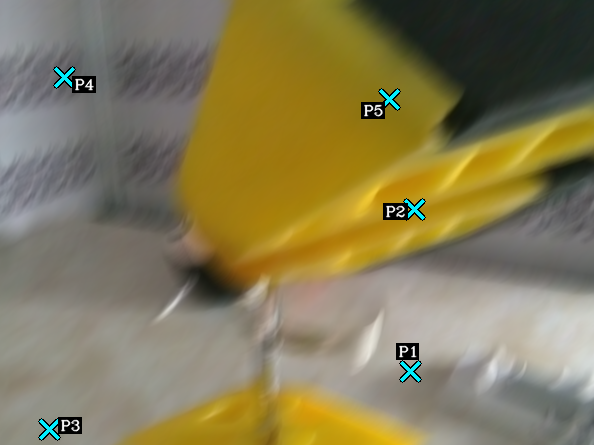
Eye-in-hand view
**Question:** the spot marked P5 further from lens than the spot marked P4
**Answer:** no

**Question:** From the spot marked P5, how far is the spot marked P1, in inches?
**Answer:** around 16.0 inches

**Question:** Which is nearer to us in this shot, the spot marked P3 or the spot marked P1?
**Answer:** the spot marked P3

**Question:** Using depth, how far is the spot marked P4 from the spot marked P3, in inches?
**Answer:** around 20.4 inches

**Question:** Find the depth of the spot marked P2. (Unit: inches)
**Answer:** around 3.1 inches

